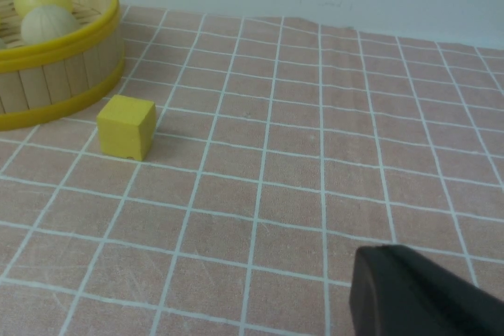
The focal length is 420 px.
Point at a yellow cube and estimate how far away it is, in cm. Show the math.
Location: (127, 115)
Edges: (119, 156), (131, 97)
Size in the image = √((131 - 119)² + (156 - 97)²) = 60 px
True size ≈ 4.7 cm
Distance from the camera = focal length · true size / size in the image = 420 · 4.7 / 60 = 32.9 cm
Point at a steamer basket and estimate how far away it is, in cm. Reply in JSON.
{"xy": [3, 90], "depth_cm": 33.0}
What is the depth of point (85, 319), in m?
0.238
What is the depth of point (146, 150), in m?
0.340
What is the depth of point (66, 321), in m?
0.236
